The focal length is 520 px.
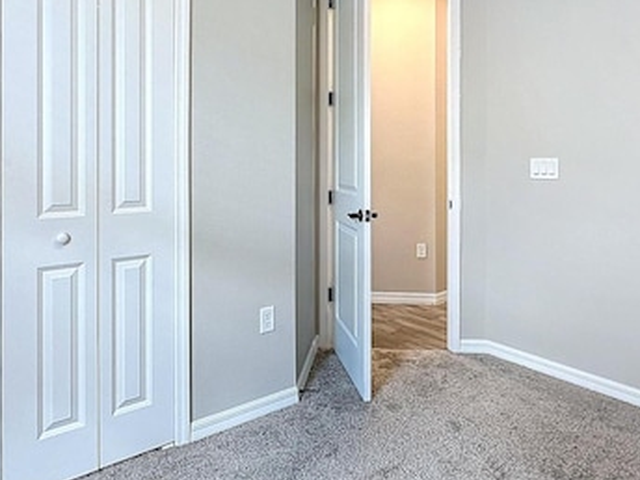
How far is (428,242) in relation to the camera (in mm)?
4215

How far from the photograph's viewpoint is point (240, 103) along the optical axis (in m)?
2.11

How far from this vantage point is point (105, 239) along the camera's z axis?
188 centimetres

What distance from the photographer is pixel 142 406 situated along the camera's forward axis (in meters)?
2.06

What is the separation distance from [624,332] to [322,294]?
160cm

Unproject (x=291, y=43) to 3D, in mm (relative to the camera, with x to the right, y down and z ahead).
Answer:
(-124, -879, 2218)

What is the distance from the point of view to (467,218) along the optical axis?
9.83 ft

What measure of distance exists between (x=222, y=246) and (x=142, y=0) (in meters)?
0.98

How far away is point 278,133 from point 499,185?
4.45ft

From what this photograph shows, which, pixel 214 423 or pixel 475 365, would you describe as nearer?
pixel 214 423

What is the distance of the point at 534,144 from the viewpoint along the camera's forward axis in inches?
104

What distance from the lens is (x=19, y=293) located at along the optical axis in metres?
1.75

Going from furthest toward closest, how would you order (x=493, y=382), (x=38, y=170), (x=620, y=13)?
(x=493, y=382) → (x=620, y=13) → (x=38, y=170)

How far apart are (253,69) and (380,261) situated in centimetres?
248

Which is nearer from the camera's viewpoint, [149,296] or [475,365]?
[149,296]

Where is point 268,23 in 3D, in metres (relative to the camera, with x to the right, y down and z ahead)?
(-0.22, -0.94, 2.15)

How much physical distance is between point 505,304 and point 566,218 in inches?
24.7

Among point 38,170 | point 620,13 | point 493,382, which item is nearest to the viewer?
point 38,170

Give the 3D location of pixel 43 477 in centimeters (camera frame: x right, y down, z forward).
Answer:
(-89, 75, 188)

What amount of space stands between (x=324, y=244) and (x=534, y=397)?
1354 mm

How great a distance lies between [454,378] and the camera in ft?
8.96

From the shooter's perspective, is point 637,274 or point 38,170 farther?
point 637,274

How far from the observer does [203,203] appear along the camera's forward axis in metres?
2.07
